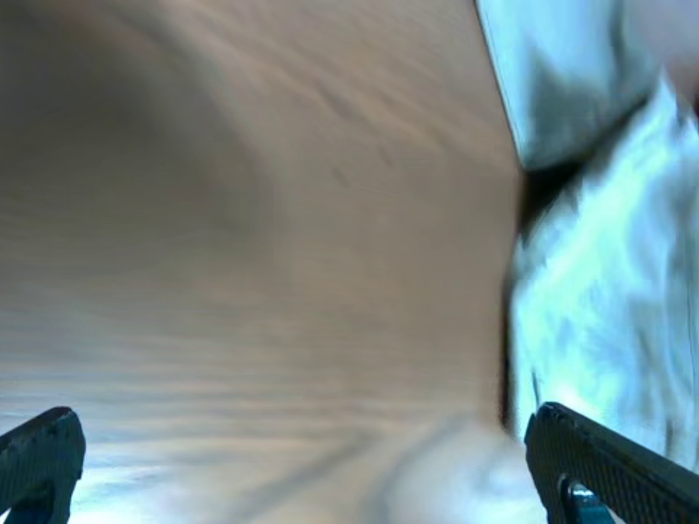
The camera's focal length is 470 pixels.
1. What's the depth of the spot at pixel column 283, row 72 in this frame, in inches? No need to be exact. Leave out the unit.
10
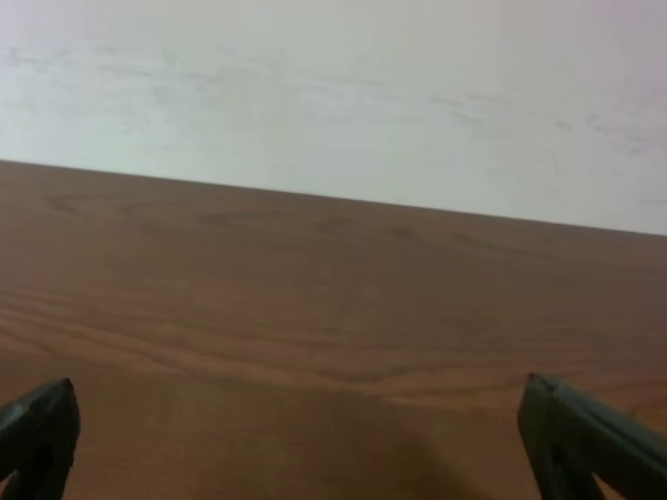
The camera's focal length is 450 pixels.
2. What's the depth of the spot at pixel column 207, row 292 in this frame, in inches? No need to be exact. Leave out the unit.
16
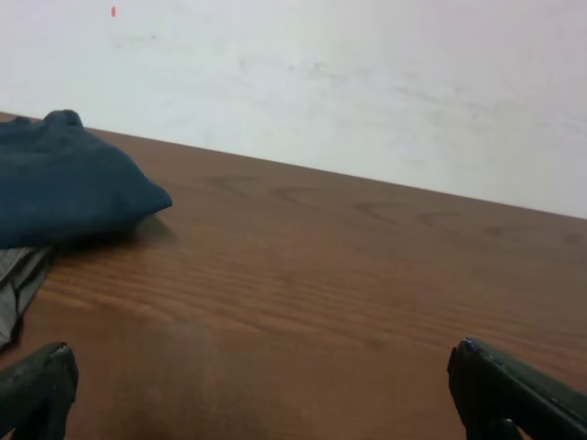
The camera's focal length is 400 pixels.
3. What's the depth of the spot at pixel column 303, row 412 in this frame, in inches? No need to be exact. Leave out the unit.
11
